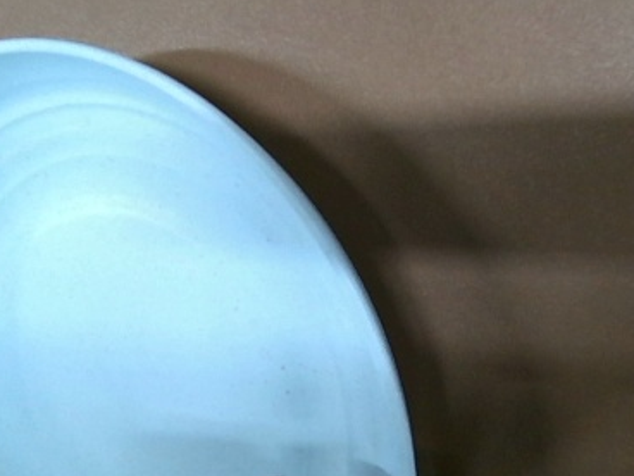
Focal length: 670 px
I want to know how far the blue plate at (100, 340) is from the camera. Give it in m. 0.202 meters.
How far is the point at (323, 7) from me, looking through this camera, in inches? 6.0 inches.
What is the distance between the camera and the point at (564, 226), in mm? 134 millimeters.
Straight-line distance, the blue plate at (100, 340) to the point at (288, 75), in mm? 98 millimeters.
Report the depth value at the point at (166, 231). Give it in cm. 18.2 centimeters.
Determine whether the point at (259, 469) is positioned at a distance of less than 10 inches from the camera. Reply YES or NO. YES.
